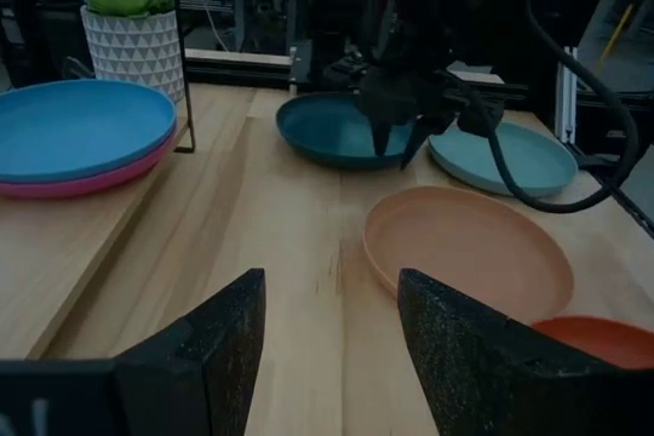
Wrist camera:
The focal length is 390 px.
1. If we cropped this photo down to only its right half, would the part of the blue plate @ <56, 127> still be in it?
No
2. If you swept your gaze across the photo from one side edge to the other, which edge, right or left, should you start from to reach the blue plate @ <56, 127> as late as possible?
Right
